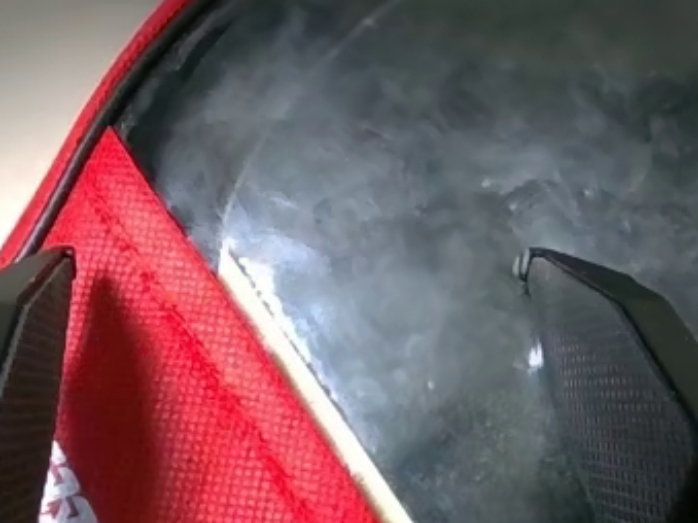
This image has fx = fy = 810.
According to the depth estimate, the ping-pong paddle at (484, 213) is 15.3 cm from the camera.
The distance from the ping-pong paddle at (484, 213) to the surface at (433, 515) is 5.5 cm.
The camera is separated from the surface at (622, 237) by 15.3 cm.
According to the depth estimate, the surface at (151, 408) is 14.1 cm from the camera.
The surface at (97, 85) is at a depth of 15.3 cm.
